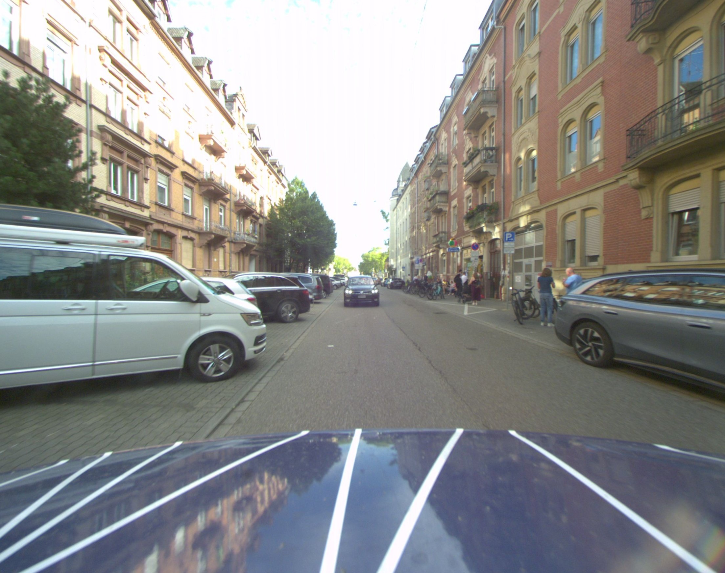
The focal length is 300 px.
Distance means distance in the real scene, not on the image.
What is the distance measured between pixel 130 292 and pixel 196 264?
20368 mm

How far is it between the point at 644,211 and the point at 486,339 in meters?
5.82

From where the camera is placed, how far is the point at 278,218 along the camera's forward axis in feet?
116

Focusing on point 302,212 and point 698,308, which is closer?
point 698,308

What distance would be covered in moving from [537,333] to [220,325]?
8030mm

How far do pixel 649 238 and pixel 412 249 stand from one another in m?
35.1

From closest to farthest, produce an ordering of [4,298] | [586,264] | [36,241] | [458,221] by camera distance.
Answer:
[4,298], [36,241], [586,264], [458,221]

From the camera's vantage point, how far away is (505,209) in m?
16.5

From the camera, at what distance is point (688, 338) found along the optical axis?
3.49 meters

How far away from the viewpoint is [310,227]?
3739 centimetres

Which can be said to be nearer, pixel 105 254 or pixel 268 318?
pixel 105 254

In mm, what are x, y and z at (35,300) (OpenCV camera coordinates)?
(-3693, 153, 3339)

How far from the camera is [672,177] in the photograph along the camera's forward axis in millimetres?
7682

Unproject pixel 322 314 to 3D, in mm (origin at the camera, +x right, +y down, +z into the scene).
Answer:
(-1793, 1228, 13281)

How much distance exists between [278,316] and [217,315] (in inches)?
211

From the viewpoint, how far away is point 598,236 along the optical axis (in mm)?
10452

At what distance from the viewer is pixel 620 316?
4364 mm

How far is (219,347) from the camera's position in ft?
14.7

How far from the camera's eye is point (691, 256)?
7.73 m

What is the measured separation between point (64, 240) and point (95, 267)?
23.8 inches

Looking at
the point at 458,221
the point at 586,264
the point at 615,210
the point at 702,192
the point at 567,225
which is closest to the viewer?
the point at 702,192

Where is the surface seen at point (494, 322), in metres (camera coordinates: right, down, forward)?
(4.45, 1.21, 10.20)

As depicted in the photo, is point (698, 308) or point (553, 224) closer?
point (698, 308)
